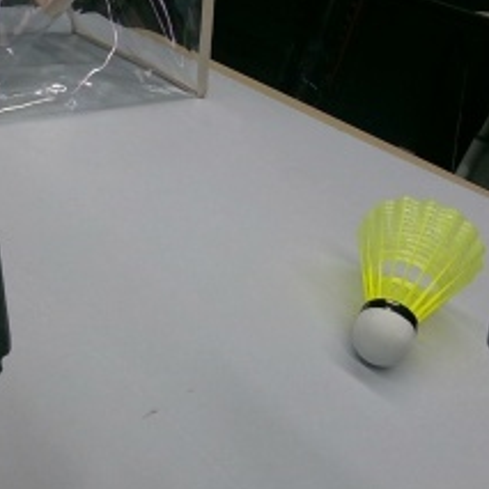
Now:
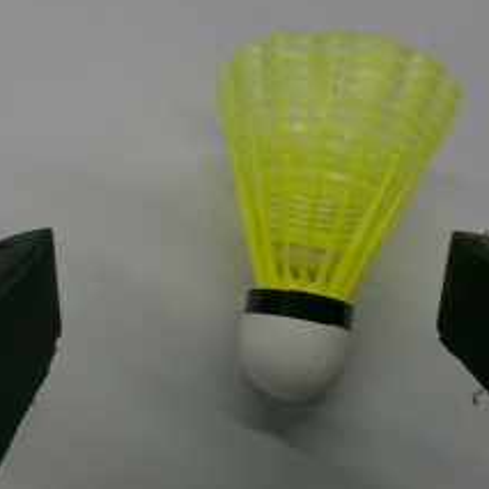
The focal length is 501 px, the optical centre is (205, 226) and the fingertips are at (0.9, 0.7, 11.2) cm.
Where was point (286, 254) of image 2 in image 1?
[389, 287]
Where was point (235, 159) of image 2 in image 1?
[368, 248]
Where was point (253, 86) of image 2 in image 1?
[386, 216]
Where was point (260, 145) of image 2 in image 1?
[385, 240]
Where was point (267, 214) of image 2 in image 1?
[382, 269]
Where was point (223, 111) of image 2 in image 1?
[366, 227]
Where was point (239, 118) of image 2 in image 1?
[375, 229]
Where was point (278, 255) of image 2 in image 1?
[385, 287]
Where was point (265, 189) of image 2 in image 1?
[383, 258]
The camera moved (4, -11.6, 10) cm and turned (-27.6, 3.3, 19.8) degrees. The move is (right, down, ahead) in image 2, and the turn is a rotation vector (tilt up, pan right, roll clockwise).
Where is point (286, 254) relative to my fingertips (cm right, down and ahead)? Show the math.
In image 1: (389, 287)
Lens distortion: small
Corrected for the turn = (389, 287) rotated by (27.6, -3.3, -19.8) degrees = (338, -25)
Shift in y = -25 - 254 = -279 px
Pixels from centre = -25 - 226 = -251 px
Depth = (focal length * move down - pixels from centre * move ahead) / shift = (501 * (-11.6) - (-251) * 10) / (-279) = (-5811.6 - (-2510)) / (-279) = -3301.6 / (-279) = 11.8 cm
Right of the camera = (x - centre x) * depth / focal length = (286 - 205) * 11.8 / 501 = 1.9 cm
Down from the camera = (y - centre y) * depth / focal length = (254 - 226) * 11.8 / 501 = 0.7 cm
Offset = (right, down, depth) - fingertips = (1.9, 0.7, 11.8) - (0.9, 0.7, 11.2) = (1.0, 0.0, 0.6) cm
Between the fingers? maybe
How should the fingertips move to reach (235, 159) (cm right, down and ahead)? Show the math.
In image 1: (368, 248)
Lens distortion: small
Corrected for the turn = (368, 248) rotated by (27.6, -3.3, -19.8) degrees = (308, -63)
Shift in y = -63 - 159 = -222 px
Pixels from centre = -63 - 226 = -289 px
Depth = (focal length * move down - pixels from centre * move ahead) / shift = (501 * (-11.6) - (-289) * 10) / (-222) = (-5811.6 - (-2890)) / (-222) = -2921.6 / (-222) = 13.2 cm
Right of the camera = (x - centre x) * depth / focal length = (235 - 205) * 13.2 / 501 = 0.8 cm
Down from the camera = (y - centre y) * depth / focal length = (159 - 226) * 13.2 / 501 = -1.8 cm
Offset = (right, down, depth) - fingertips = (0.8, -1.8, 13.2) - (0.9, 0.7, 11.2) = (-0.1, -2.5, 2.0) cm
Between the fingers? no
